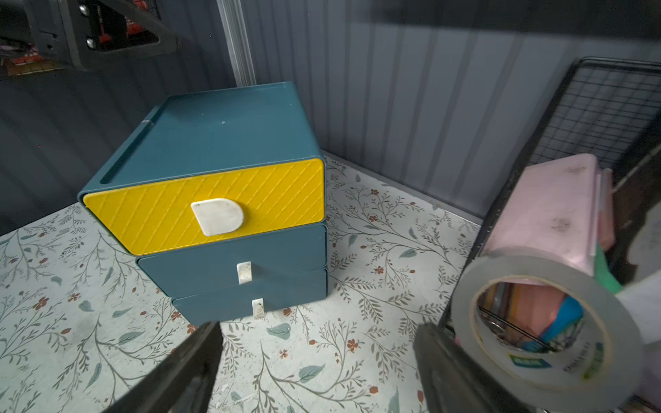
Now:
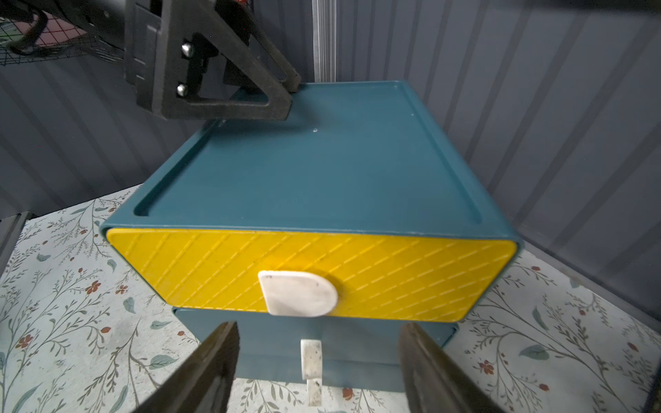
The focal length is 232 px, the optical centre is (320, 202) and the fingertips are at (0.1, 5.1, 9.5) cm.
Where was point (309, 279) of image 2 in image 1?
[222, 201]
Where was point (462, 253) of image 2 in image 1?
[300, 171]
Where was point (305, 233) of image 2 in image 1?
[213, 174]
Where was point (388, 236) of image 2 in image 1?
[258, 167]
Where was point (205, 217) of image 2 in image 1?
[151, 178]
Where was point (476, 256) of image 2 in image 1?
[307, 171]
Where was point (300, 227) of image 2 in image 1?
[210, 170]
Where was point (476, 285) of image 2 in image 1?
[317, 190]
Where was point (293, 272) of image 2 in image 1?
[211, 199]
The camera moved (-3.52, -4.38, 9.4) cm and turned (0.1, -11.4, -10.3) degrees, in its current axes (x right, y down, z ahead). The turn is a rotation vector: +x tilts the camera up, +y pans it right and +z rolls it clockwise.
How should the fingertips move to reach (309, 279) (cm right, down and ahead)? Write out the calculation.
Match in image 1: (222, 201)
Lens distortion: small
Corrected for the turn = (222, 201) rotated by (-0.1, 11.4, 10.3) degrees = (274, 189)
Shift in y = 189 − 279 = -90 px
Pixels from centre = 189 − 202 = -13 px
Depth = (focal length × move down − pixels from centre × move ahead) / shift = (232 × (-4.38) − (-13) × 9.4) / (-90) = (-1016.16 − (-122.2)) / (-90) = -893.96 / (-90) = 9.9 cm
Right of the camera ≈ -0.5 cm
Down from the camera ≈ 3.1 cm
Offset = (right, down, depth) − fingertips = (-0.5, 3.1, 9.9) − (0.1, 5.1, 9.5) = (-0.6, -2.0, 0.4) cm
Between the fingers? maybe
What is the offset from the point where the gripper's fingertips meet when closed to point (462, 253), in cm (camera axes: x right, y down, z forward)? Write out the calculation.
Match in image 1: (300, 171)
Lens distortion: small
Corrected for the turn = (300, 171) rotated by (-0.1, 11.4, 10.3) degrees = (352, 172)
Shift in x = 352 − 462 = -110 px
Pixels from centre = 352 − 320 = 32 px
Depth = (focal length × move right − pixels from centre × move ahead) / shift = (232 × (-3.52) − 32 × 9.4) / (-110) = (-816.64 − 300.8) / (-110) = -1117.44 / (-110) = 10.2 cm
Right of the camera = (x − centre x) × depth / focal length = (462 − 320) × 10.2 / 232 = 6.2 cm
Down from the camera = (y − centre y) × depth / focal length = (253 − 202) × 10.2 / 232 = 2.2 cm
Offset = (right, down, depth) − fingertips = (6.2, 2.2, 10.2) − (0.1, 5.1, 9.5) = (6.1, -2.9, 0.7) cm
Between the fingers? no
